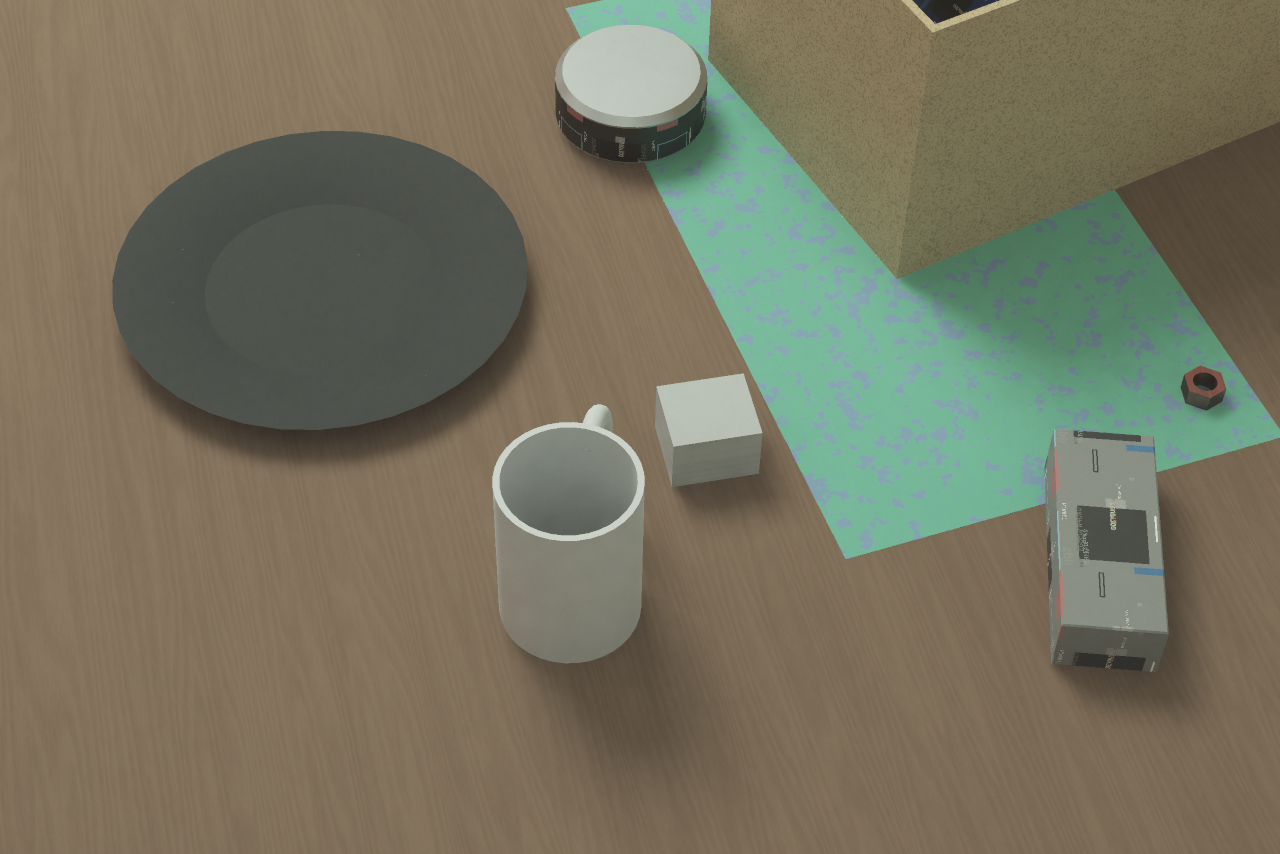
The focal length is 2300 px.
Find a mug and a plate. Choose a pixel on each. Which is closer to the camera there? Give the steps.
Mug: at (569, 574), depth: about 101.6 cm
Plate: at (319, 280), depth: about 121.8 cm
Compare the depths: 101.6 < 121.8
Closer: mug
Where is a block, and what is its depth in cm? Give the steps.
Location: (708, 430)
Edge pixels: (658, 437), (758, 422)
Apparent size = sqrt((758 - 658)^2 + (437 - 422)^2) = 101 px
True size: about 5.0 cm
Depth = focal length * true size / apparent size = 2300 * 5.0 / 101 = 113.9 cm
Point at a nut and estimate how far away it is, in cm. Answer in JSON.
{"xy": [1207, 381], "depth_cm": 118.1}
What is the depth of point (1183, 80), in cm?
123.6
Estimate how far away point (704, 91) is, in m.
1.278
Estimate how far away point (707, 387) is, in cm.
113.7
